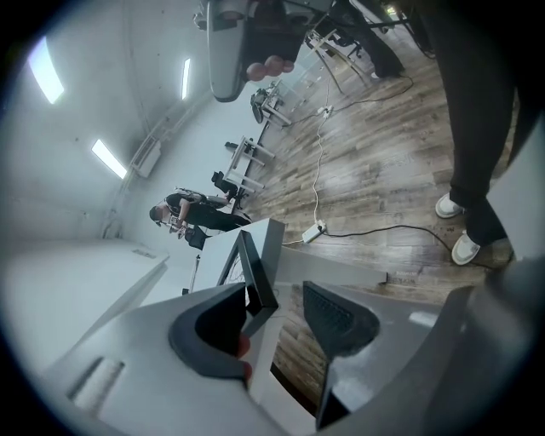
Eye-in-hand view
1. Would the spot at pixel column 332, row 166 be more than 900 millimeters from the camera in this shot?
yes
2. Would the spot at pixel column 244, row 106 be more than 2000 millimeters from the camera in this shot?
yes
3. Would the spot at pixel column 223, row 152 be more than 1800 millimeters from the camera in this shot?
yes
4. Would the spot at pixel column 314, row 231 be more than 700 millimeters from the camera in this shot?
yes
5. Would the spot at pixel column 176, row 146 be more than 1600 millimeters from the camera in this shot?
yes
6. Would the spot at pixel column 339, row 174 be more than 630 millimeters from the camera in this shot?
yes
